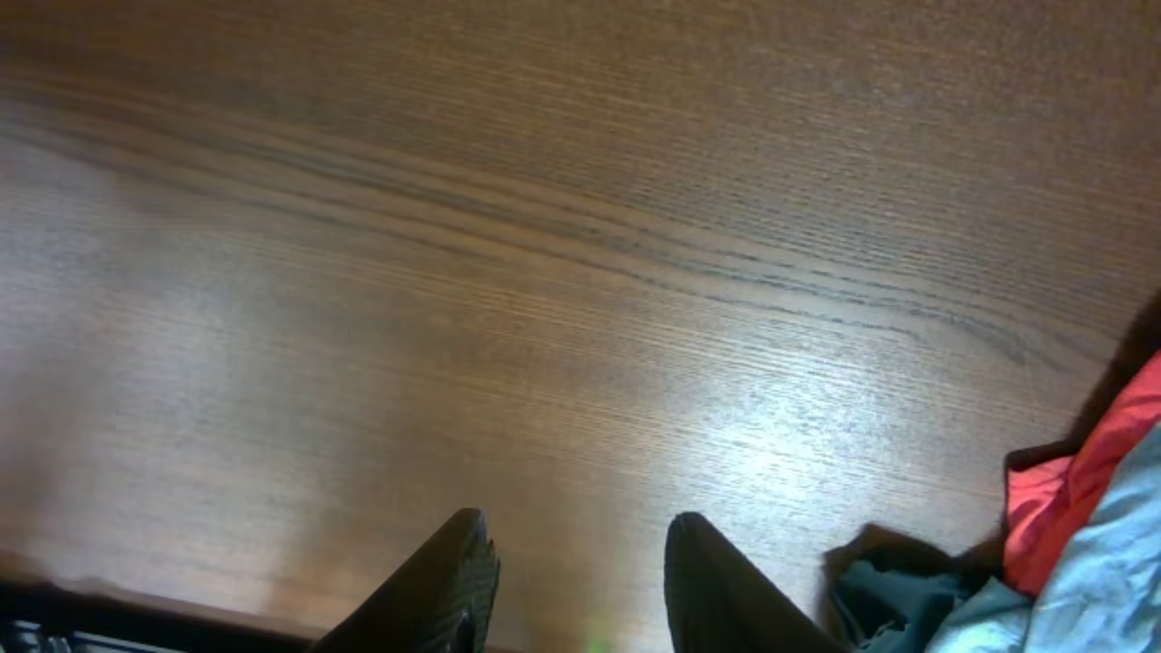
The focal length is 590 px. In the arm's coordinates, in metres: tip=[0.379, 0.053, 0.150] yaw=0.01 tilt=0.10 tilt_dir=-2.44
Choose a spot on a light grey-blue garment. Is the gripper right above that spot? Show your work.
Light grey-blue garment: pixel (1094, 614)
Where the gripper would land: (608, 225)
Gap right in the image: about 0.227 m
Gap up in the image: about -0.164 m
Image right, in the arm's axes = (cos(yaw), sin(yaw)) = (cos(0.01), sin(0.01)) = (1.000, 0.010)
Image up, in the arm's axes = (-sin(yaw), cos(yaw)) = (-0.010, 1.000)
Move = gap right * image right + gap up * image up = 0.227 * (1.000, 0.010) + (-0.164) * (-0.010, 1.000) = (0.229, -0.162) m
Goal = tip + move = (0.379, 0.053) + (0.229, -0.162) = (0.608, -0.109) m
Distance to move = sqrt(0.229^2 + (-0.162)^2) = 0.281 m
Lined up (within 0.02 m)? 0.281 >= 0.02, so no
